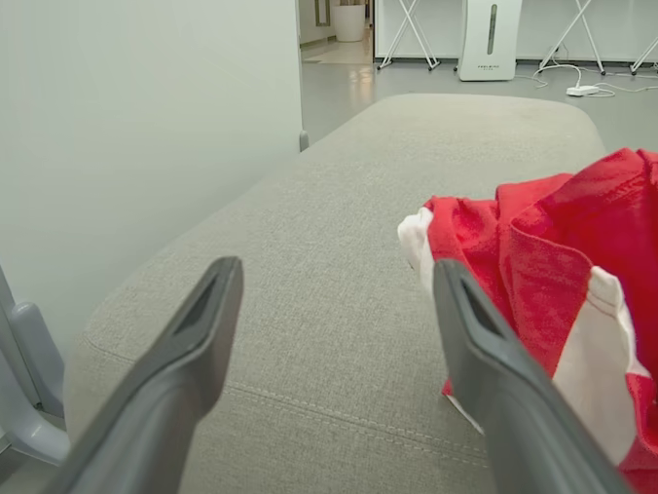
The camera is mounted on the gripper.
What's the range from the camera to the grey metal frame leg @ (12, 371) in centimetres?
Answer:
62.2
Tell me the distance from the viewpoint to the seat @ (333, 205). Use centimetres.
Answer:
57.3
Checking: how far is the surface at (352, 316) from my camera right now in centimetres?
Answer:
39.6
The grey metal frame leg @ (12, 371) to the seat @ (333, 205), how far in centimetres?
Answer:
48.4
